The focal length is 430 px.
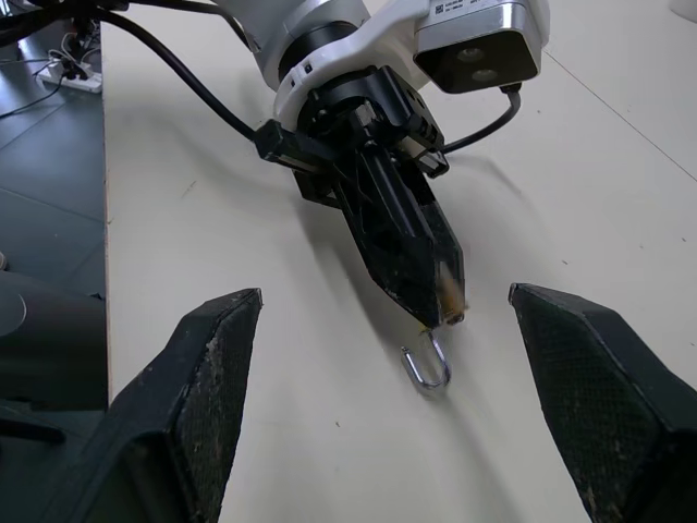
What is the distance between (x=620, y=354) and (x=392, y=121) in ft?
0.395

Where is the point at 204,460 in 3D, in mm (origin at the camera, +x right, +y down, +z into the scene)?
(-22, 31, 67)

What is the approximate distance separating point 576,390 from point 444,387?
11.4 cm

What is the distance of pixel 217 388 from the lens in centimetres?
7.3

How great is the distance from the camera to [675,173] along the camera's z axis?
299 millimetres

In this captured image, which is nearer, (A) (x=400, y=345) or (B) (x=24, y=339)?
(A) (x=400, y=345)

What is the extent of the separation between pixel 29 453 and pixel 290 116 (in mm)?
959

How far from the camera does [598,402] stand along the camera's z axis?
6.9 centimetres

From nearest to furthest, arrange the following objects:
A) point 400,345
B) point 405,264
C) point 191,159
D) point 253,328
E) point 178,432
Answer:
point 178,432
point 253,328
point 405,264
point 400,345
point 191,159

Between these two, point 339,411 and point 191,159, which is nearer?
point 339,411

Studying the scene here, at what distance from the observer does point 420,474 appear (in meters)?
0.163

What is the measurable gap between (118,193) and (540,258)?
0.774ft

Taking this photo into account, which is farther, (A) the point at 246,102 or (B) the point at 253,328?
(A) the point at 246,102

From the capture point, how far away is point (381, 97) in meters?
0.166

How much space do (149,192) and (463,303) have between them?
0.180 m

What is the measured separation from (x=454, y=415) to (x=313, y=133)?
0.132m

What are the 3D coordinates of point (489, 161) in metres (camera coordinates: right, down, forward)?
(0.095, -0.065, 0.280)

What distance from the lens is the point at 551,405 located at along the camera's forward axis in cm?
8.6

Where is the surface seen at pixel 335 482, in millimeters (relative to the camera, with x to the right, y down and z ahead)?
(-3, 82, 157)

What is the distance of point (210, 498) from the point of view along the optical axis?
70 millimetres

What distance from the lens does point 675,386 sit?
0.061 metres

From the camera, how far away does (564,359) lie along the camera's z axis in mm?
80

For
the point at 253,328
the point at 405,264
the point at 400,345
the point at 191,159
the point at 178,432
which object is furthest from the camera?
the point at 191,159
